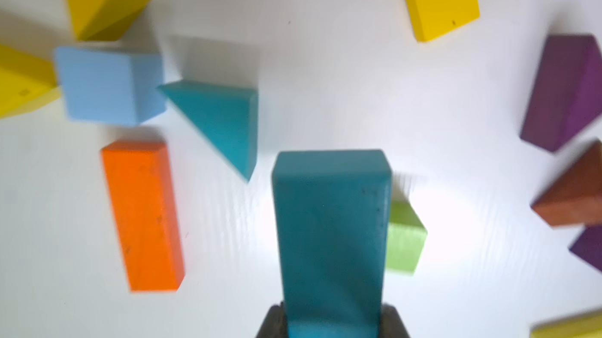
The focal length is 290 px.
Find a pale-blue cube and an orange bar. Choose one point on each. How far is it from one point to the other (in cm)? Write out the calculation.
Pale-blue cube: pixel (109, 81), depth ≈ 12.4 cm
Orange bar: pixel (137, 169), depth ≈ 15.4 cm
Difference across the image ≈ 3.7 cm
Depth difference = 15.4 - 12.4 = 3.0 cm
Distance = √(difference across the image² + depth difference²) = √(3.7² + 3.0²) = 4.8 cm
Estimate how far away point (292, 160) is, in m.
0.07
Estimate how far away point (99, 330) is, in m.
0.20
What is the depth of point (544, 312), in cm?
23.7
